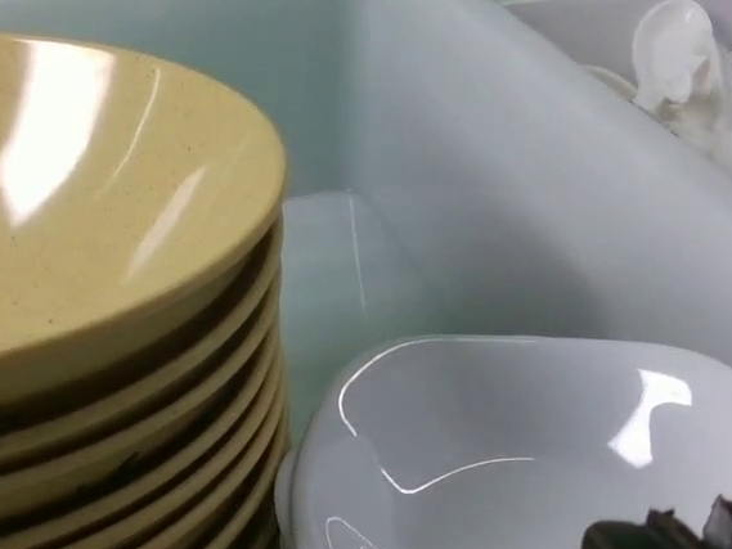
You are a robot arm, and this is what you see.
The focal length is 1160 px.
Tell me: point (562, 536) or point (570, 302), which is nearer the camera? Reply in plain English.
Closer: point (562, 536)
How far is point (270, 325) from me, looking through this camera? A rough figure will do. Reply in plain English.
That's 11 inches.
quick check: point (61, 265) or point (234, 268) closer to cam? Reply in plain English.
Point (234, 268) is nearer the lens.
nearer the camera? point (452, 415) or point (439, 165)
Reply in plain English.
The nearer one is point (452, 415).
